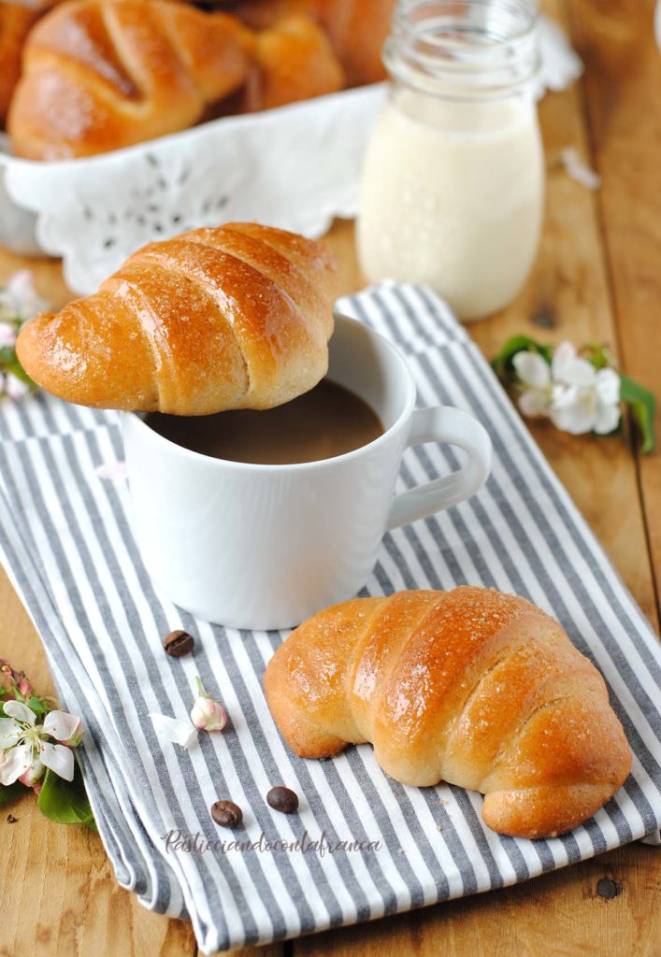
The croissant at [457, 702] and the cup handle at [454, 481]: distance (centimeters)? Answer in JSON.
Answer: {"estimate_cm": 9.1}
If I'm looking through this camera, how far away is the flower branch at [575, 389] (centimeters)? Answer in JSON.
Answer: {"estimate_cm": 62.5}
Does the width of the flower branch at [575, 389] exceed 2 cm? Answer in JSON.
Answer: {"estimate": true}
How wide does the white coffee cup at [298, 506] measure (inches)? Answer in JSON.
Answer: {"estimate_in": 3.4}
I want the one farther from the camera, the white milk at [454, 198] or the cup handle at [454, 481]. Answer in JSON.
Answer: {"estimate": "white milk"}
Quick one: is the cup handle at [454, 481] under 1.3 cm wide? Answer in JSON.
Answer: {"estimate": false}
